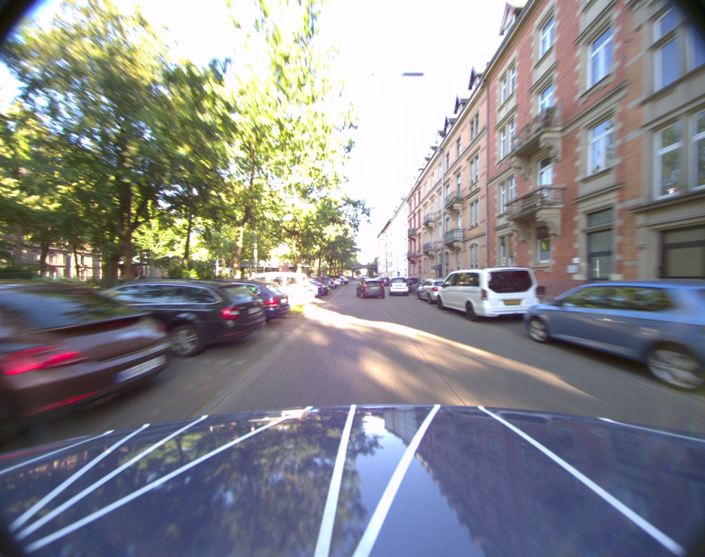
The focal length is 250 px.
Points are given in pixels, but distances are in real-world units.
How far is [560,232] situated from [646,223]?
3.58m

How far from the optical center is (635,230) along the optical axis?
8672 millimetres

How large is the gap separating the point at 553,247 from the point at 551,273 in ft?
4.29

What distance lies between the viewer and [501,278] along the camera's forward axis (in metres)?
8.00

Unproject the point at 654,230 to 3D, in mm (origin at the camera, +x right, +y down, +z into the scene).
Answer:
(9826, -1672, 8102)

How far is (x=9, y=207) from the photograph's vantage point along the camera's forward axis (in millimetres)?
12807

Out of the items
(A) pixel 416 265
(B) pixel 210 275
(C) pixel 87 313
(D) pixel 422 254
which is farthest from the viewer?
(A) pixel 416 265

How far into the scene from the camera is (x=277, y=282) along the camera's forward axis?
1318 cm

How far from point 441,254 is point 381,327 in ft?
77.1

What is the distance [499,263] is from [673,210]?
9.69 meters

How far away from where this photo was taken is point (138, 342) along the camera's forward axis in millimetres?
3172

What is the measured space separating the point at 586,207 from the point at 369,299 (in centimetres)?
1247

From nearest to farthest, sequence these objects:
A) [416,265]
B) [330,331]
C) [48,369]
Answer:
[48,369], [330,331], [416,265]

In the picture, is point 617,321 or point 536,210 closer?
point 617,321

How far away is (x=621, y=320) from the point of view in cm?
404

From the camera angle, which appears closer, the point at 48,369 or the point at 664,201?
the point at 48,369

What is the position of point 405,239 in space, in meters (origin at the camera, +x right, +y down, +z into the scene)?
(10.35, -8.46, 50.11)

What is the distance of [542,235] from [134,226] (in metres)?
21.3

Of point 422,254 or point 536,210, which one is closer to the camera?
point 536,210

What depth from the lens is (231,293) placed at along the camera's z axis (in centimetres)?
545

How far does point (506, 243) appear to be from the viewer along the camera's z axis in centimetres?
1634

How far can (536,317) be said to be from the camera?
5802 millimetres

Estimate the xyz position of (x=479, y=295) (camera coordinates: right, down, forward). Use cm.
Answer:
(414, 46, 815)
